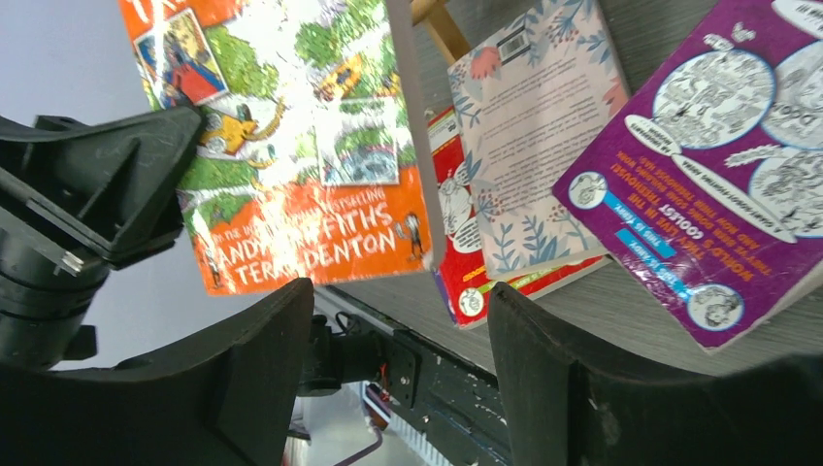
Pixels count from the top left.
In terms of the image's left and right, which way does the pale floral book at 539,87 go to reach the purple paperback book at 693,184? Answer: right
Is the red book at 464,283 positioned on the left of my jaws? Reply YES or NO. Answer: NO
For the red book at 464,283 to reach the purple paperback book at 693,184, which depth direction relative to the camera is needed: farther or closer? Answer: closer
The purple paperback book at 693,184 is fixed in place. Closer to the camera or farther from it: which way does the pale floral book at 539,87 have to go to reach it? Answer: closer
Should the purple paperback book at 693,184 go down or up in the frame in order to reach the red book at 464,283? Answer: down
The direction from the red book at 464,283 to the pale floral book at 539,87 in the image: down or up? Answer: up
